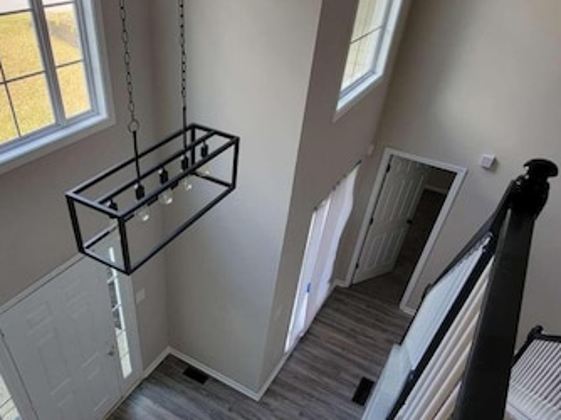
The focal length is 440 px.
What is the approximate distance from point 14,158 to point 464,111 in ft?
13.9

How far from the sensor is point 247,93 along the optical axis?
322cm

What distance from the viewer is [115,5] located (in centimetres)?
293

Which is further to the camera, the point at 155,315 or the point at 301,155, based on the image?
the point at 155,315

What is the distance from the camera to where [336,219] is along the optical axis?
17.4 ft

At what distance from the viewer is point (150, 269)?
13.2 feet

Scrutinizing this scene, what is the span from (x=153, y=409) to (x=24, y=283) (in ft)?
6.99

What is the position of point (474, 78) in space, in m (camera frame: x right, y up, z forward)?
(1.82, 1.20, 4.81)

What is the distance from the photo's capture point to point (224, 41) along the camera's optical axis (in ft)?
10.4

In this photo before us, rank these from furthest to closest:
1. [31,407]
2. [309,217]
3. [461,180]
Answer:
[461,180] → [309,217] → [31,407]

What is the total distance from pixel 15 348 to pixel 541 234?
5.03 metres

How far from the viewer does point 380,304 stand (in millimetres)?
6064

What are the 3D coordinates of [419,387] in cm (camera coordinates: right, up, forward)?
(54, -70, 171)

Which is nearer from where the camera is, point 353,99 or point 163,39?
point 163,39

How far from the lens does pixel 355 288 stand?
20.7ft

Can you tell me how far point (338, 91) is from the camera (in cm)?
371

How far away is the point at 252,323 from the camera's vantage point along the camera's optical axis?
13.1ft

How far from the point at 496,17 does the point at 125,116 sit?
11.4ft

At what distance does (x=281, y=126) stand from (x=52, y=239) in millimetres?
1739

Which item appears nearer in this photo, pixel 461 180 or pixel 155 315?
pixel 155 315

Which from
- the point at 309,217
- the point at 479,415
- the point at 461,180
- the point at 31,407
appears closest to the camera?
the point at 479,415

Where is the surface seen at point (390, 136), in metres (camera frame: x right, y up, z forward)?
(1.19, 0.76, 5.36)

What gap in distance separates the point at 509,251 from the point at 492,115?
394 centimetres
